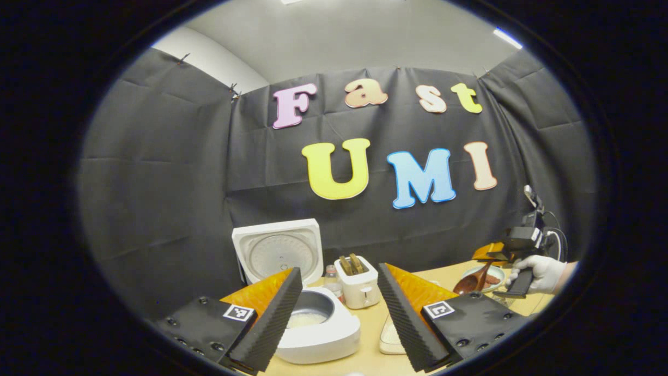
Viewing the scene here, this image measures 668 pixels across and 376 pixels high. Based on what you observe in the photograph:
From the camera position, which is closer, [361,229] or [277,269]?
[277,269]

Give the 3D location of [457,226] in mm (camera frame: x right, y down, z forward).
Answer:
(681, 241, 767)

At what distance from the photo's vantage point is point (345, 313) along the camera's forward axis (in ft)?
1.143

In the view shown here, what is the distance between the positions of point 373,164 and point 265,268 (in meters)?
0.712

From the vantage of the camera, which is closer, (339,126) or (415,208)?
(415,208)

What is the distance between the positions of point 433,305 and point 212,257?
3.322 ft

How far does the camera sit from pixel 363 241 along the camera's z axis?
0.857m

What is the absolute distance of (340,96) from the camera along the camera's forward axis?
936mm

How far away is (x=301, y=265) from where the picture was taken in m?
0.497

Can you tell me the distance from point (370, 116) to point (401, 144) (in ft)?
0.811

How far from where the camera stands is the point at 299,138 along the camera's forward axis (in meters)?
0.934

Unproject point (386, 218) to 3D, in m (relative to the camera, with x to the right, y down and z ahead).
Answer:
(0.264, 0.178, 0.844)

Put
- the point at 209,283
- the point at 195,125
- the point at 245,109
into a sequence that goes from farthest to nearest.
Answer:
the point at 245,109
the point at 195,125
the point at 209,283

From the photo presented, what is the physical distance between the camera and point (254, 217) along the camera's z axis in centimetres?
91.8

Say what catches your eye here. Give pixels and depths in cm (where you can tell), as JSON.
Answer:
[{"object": "white toaster", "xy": [358, 283], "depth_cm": 49.4}, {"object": "rice cooker", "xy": [315, 329]}, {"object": "wooden spoon", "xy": [473, 283]}, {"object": "clear dish", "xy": [390, 337]}, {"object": "table", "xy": [369, 355]}]

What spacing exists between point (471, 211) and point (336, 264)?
792 mm

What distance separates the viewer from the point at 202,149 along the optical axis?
77.1 centimetres

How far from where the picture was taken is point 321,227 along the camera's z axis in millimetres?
884
